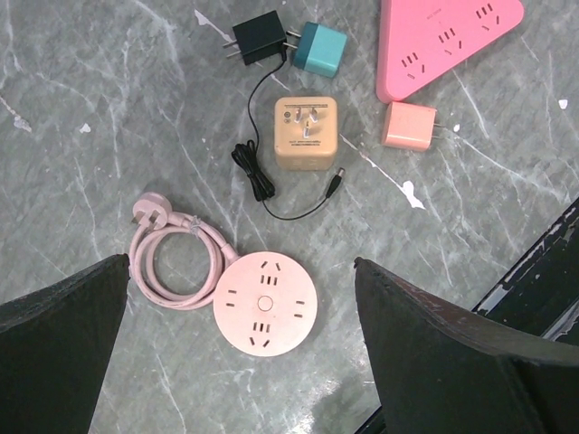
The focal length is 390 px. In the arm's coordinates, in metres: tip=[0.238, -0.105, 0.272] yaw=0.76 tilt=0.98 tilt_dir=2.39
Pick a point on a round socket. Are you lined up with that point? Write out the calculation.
Round socket: at (264, 304)
Going straight down, the gripper lands at: (272, 260)
Offset right in the image ≈ -0.007 m
Offset up in the image ≈ -0.042 m
Image right, in the arm's axes = (cos(yaw), sin(yaw)) = (cos(0.76), sin(0.76)) = (0.725, 0.689)
Image up, in the arm's axes = (-sin(yaw), cos(yaw)) = (-0.689, 0.725)
Move = offset right × image right + offset up × image up = -0.007 × (0.725, 0.689) + (-0.042) × (-0.689, 0.725) = (0.024, -0.035) m
Target = tip + move = (0.238, -0.105) + (0.024, -0.035) = (0.262, -0.140) m
Length of the move = √(0.024² + (-0.035)²) = 0.042 m
Lined up (within 0.02 m)? 0.042 ≥ 0.02, so no
